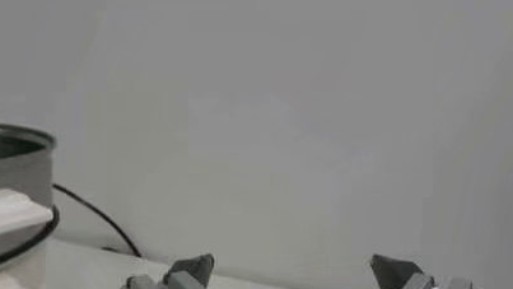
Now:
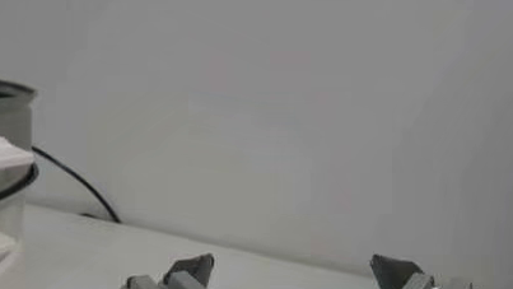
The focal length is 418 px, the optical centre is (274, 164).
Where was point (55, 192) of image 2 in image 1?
[77, 227]
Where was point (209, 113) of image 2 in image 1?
[227, 148]
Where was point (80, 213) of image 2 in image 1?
[102, 247]
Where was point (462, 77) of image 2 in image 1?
[483, 106]
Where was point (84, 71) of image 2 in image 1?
[105, 108]
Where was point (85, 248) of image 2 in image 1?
[107, 285]
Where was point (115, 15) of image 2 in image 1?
[134, 54]
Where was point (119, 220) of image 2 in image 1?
[139, 254]
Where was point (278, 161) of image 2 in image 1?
[296, 194]
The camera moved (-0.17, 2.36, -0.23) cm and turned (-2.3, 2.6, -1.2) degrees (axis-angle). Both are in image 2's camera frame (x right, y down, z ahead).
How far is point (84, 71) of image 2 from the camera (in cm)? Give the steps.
Match in image 1: (105, 108)
Lens distortion: small
Corrected for the turn = (105, 108) rotated by (2.3, -2.6, 1.2) degrees = (83, 86)
Parallax in y = 86 − 71 = 15 px
Pixels from centre = 86 − 164 = -78 px
Depth = (focal length × move down − pixels from centre × move ahead) / parallax = (418 × 2.36 − (-78) × (-0.23)) / 15 = (986.48 − 17.94) / 15 = 968.54 / 15 = 64.6 cm
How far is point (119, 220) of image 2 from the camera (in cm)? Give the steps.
Match in image 1: (139, 254)
Lens distortion: small
Corrected for the turn = (139, 254) rotated by (2.3, -2.6, 1.2) degrees = (117, 235)
Parallax in y = 235 − 220 = 15 px
Pixels from centre = 235 − 164 = 71 px
Depth = (focal length × move down − pixels from centre × move ahead) / parallax = (418 × 2.36 − 71 × (-0.23)) / 15 = (986.48 − (-16.33)) / 15 = 1002.81 / 15 = 66.9 cm
